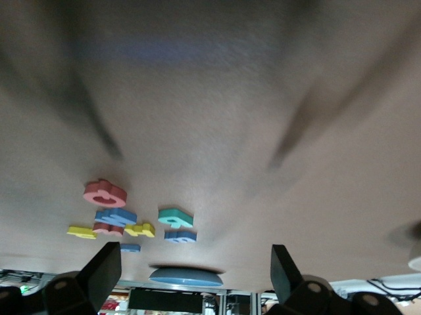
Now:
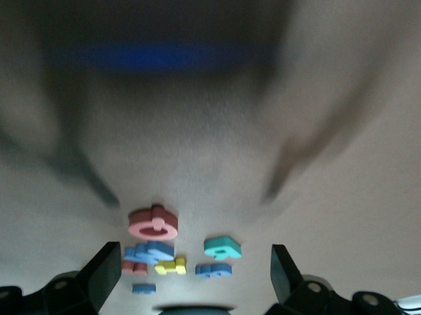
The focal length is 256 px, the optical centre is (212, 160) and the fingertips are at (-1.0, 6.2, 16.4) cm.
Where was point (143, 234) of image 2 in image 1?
[96, 201]
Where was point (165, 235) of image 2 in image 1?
[115, 204]
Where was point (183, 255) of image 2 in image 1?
[147, 221]
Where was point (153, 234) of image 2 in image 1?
[105, 202]
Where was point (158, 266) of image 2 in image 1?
[127, 229]
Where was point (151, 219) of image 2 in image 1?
[97, 190]
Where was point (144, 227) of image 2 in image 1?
[95, 196]
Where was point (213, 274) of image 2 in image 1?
[180, 240]
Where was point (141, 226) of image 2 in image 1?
[93, 195]
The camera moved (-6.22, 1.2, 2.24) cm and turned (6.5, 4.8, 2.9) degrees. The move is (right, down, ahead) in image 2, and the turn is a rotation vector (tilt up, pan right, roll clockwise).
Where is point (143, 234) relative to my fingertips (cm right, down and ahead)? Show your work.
In image 1: (96, 201)
Lens distortion: small
Without the rotation = (96, 201) rotated by (-6.5, -4.8, -2.9) degrees = (69, 241)
Disparity in x = 69 − 143 = -74 px
Pixels from centre = 69 − 212 = -143 px
Depth = (focal length × move right − pixels from centre × move ahead) ÷ disparity = (256 × (-6.22) − (-143) × 2.24) ÷ (-74) = (-1592.32 − (-320.32)) ÷ (-74) = -1272 ÷ (-74) = 17.2 cm
Right of the camera = (x − centre x) × depth ÷ focal length = (143 − 212) × 17.2 ÷ 256 = -4.6 cm
Down from the camera = (y − centre y) × depth ÷ focal length = (234 − 160) × 17.2 ÷ 256 = 5.0 cm
From the fingertips = (right, down, depth) − fingertips = (-4.6, 5.0, 17.2) − (-1.0, 6.2, 16.4) = (-3.6, -1.2, 0.8) cm
Between the fingers? maybe
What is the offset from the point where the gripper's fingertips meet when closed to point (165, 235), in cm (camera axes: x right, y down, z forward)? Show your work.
In image 1: (115, 204)
Lens distortion: small
Without the rotation = (115, 204) rotated by (-6.5, -4.8, -2.9) degrees = (90, 243)
Disparity in x = 90 − 165 = -75 px
Pixels from centre = 90 − 212 = -122 px
Depth = (focal length × move right − pixels from centre × move ahead) ÷ disparity = (256 × (-6.22) − (-122) × 2.24) ÷ (-75) = (-1592.32 − (-273.28)) ÷ (-75) = -1319.04 ÷ (-75) = 17.6 cm
Right of the camera = (x − centre x) × depth ÷ focal length = (165 − 212) × 17.6 ÷ 256 = -3.2 cm
Down from the camera = (y − centre y) × depth ÷ focal length = (235 − 160) × 17.6 ÷ 256 = 5.2 cm
From the fingertips = (right, down, depth) − fingertips = (-3.2, 5.2, 17.6) − (-1.0, 6.2, 16.4) = (-2.2, -1.0, 1.2) cm
Between the fingers? maybe
